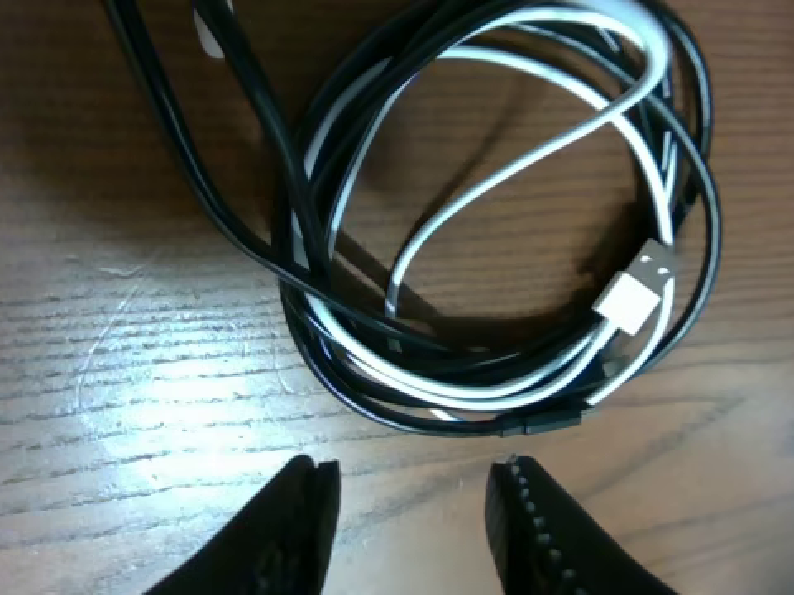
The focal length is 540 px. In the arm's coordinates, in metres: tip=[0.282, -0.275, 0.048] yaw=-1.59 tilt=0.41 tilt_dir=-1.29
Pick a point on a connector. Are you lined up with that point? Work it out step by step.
Connector: pixel (629, 299)
Spot straight below the gripper: (334, 365)
Error right in the image ≈ 0.083 m
Error up in the image ≈ 0.014 m
Image right, in the arm's axes = (cos(yaw), sin(yaw)) = (cos(-1.59), sin(-1.59)) = (-0.019, -1.000)
Image up, in the arm's axes = (-sin(yaw), cos(yaw)) = (1.000, -0.019)
Move = error right · image right + error up · image up = 0.083 · (-0.019, -1.000) + 0.014 · (1.000, -0.019) = (0.012, -0.083) m
Target = tip + move = (0.282, -0.275) + (0.012, -0.083) = (0.294, -0.358) m
Distance to move = √(0.012² + (-0.083)²) = 0.084 m
Lined up (within 0.02 m)? 0.084 ≥ 0.02, so no
